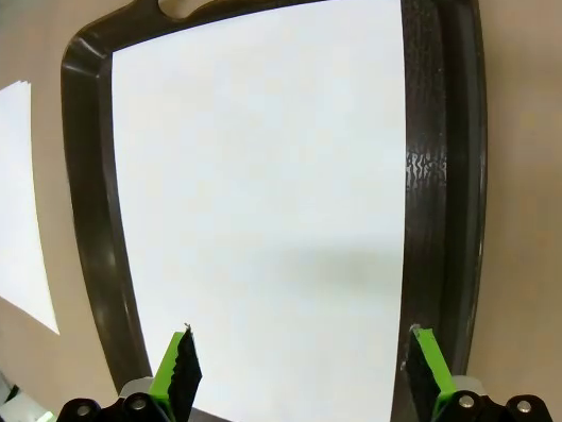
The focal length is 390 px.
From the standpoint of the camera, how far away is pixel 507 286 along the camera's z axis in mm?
173

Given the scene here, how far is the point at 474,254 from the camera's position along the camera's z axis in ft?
0.545

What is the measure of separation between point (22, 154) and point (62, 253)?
12.1 cm

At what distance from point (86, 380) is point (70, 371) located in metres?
0.040

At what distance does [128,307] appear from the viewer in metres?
0.310

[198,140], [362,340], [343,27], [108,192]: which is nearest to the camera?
[343,27]

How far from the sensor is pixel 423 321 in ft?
0.643

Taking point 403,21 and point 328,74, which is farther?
point 328,74

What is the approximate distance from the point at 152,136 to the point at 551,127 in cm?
24.2

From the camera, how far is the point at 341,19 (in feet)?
0.598

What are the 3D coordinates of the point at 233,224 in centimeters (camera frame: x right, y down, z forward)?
(-3.0, 0.9, 23.9)

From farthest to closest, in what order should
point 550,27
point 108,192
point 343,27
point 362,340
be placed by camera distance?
1. point 108,192
2. point 362,340
3. point 343,27
4. point 550,27

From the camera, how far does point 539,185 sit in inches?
6.17

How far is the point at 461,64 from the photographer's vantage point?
0.156m

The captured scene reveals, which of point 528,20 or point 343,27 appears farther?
point 343,27

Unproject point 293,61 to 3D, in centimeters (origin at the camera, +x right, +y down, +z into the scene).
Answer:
(0.6, -8.2, 19.9)

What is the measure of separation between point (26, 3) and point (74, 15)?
0.394 ft

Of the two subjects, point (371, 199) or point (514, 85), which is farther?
point (371, 199)

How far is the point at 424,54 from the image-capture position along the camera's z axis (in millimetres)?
168

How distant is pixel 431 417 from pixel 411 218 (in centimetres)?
11.4

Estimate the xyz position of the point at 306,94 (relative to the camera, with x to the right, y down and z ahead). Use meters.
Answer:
(0.013, -0.063, 0.200)

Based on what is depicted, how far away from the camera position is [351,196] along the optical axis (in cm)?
20.1

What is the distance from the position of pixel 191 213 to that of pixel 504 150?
7.54 inches
